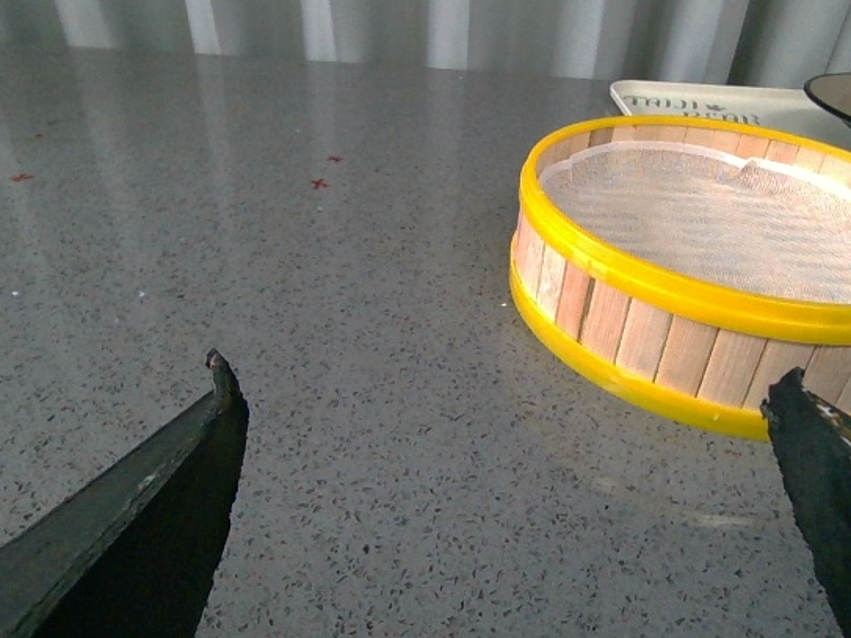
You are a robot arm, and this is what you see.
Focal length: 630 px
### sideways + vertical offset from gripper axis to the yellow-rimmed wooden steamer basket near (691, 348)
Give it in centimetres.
right by 9.0 centimeters / down by 8.3 centimeters

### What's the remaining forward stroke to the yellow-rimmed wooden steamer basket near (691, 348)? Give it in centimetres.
approx. 12.4 centimeters

